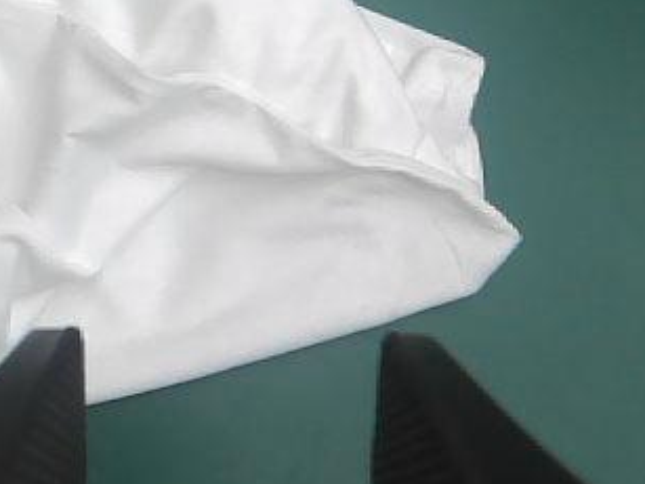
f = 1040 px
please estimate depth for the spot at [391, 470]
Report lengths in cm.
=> The depth is 11.6 cm.
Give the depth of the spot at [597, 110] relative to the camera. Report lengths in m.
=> Somewhere near 0.432 m.
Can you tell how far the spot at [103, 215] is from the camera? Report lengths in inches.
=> Depth: 14.8 in.
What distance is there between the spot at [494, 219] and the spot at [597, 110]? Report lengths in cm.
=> Approximately 7.1 cm.
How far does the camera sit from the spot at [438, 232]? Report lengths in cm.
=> It's 40.3 cm away.
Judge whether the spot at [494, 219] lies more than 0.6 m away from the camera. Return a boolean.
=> False
